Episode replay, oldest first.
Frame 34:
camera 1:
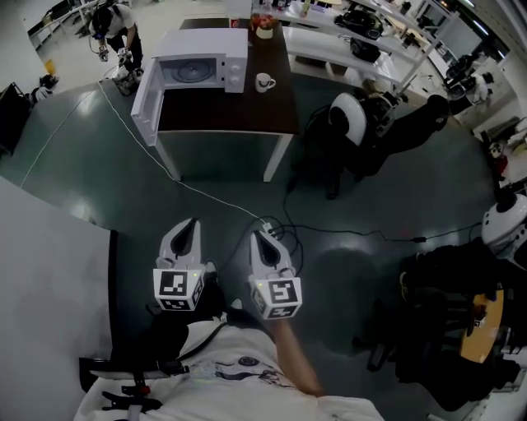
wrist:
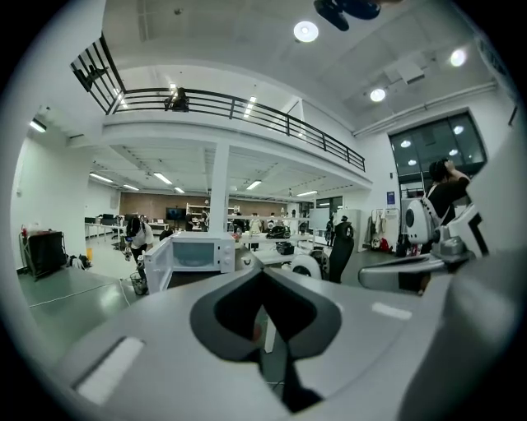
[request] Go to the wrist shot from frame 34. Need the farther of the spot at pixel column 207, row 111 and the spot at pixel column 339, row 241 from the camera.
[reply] spot at pixel column 207, row 111
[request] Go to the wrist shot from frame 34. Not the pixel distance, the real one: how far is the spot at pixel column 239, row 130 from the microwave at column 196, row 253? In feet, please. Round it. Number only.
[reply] 6
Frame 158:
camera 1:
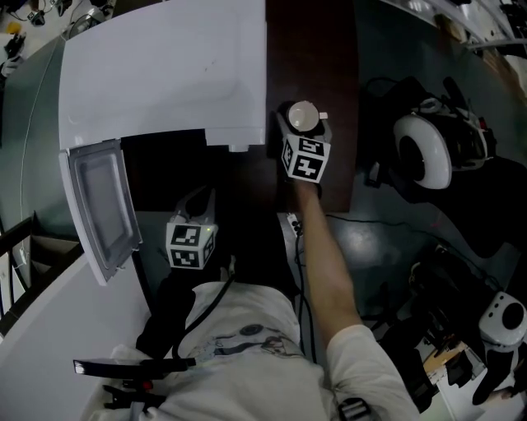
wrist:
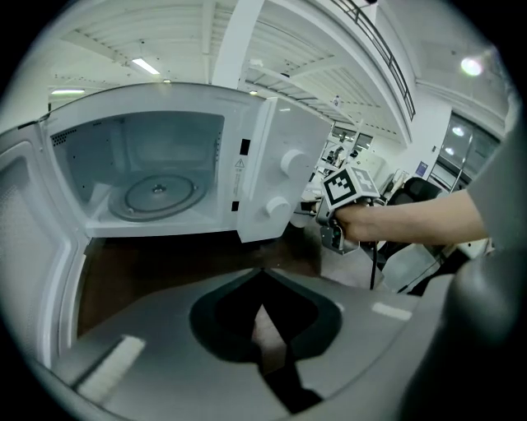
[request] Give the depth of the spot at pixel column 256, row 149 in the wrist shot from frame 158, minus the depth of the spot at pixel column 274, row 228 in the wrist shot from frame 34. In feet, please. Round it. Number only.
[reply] -8
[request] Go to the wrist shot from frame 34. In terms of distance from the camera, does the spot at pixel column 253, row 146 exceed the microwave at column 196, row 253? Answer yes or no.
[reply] yes
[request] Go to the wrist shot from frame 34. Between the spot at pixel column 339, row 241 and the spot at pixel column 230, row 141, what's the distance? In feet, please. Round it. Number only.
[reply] 7
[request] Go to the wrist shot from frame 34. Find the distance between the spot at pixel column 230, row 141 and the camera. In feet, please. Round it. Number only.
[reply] 6
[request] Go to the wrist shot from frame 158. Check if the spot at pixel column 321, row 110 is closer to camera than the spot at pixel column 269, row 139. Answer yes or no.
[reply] no
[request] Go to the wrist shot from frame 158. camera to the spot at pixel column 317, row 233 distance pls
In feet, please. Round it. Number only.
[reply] 1
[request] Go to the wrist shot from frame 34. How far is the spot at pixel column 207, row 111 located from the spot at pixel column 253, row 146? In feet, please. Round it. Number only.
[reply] 4
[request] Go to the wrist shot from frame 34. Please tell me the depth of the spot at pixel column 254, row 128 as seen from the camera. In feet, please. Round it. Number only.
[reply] 6
